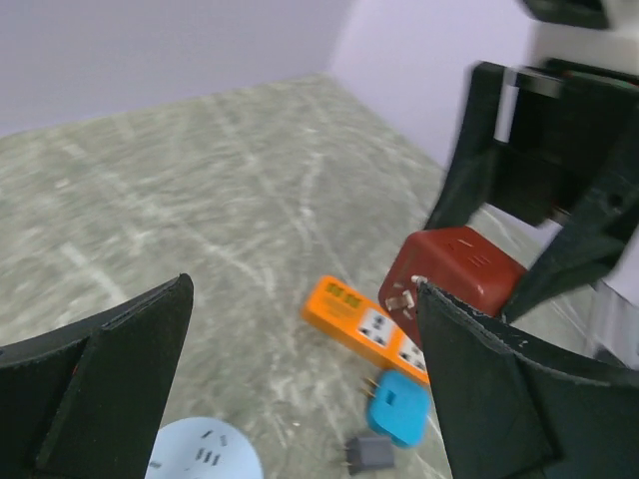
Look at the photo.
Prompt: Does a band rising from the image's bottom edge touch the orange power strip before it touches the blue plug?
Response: No.

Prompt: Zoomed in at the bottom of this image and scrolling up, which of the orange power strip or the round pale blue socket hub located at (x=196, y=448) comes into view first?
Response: The round pale blue socket hub.

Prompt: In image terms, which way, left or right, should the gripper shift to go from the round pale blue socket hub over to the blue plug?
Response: Right.

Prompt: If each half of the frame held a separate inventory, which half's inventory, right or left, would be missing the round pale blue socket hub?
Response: Right.

